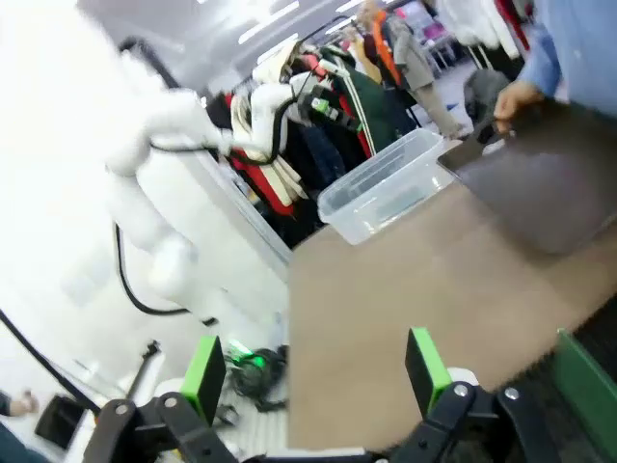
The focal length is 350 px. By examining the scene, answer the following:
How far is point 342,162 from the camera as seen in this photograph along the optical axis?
6.348ft

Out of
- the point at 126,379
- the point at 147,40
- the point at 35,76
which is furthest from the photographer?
the point at 147,40

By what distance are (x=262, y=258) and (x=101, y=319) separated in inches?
52.46

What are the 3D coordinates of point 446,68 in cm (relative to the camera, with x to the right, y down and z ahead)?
(283.9, -354.0, 620.8)

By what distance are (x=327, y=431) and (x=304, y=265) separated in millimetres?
520

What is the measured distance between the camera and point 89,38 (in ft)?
4.86

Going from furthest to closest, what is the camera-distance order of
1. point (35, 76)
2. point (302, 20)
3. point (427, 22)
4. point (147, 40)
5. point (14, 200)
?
1. point (427, 22)
2. point (302, 20)
3. point (147, 40)
4. point (14, 200)
5. point (35, 76)

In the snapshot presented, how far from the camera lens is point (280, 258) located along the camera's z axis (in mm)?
2291

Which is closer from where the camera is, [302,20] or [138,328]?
[138,328]

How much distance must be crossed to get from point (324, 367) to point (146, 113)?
692 mm

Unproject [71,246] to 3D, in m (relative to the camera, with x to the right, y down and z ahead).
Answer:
(-1.603, 0.047, 1.971)

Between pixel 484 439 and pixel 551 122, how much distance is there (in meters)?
0.63

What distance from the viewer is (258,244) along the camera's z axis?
2120mm

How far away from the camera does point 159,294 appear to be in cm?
82.7

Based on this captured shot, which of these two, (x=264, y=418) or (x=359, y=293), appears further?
(x=264, y=418)

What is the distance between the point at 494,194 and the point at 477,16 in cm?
191.3

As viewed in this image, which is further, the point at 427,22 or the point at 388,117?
the point at 427,22

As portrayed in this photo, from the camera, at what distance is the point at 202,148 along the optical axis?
2.879 ft

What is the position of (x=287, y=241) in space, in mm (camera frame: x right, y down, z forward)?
(-159, 16, 2571)

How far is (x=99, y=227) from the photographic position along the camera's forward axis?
193.7 cm

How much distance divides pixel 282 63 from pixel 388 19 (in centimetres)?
160.7

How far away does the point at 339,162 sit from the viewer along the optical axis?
1.93 m

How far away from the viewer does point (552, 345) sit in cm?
30.0
